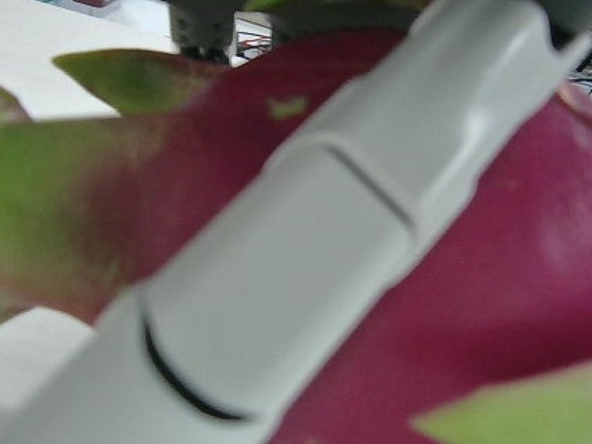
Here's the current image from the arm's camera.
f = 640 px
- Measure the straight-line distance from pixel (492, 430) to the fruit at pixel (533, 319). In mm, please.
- About 15 millimetres
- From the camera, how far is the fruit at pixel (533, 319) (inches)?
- About 3.3 inches
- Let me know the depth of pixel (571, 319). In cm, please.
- About 8.5 centimetres
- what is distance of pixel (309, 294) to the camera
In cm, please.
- About 6.4 centimetres
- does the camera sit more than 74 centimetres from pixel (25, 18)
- No
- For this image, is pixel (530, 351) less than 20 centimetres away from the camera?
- Yes
